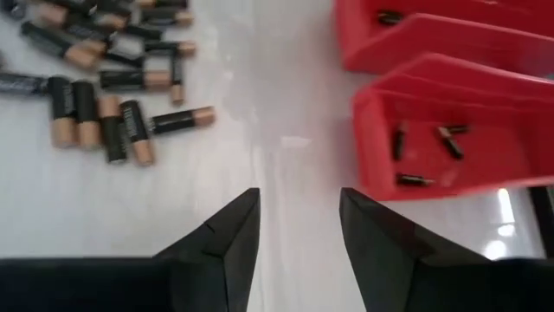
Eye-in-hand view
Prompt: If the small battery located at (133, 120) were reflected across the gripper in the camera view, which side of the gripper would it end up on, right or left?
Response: right

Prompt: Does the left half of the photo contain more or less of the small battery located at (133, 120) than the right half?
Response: more

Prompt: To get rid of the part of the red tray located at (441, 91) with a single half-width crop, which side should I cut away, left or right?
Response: right

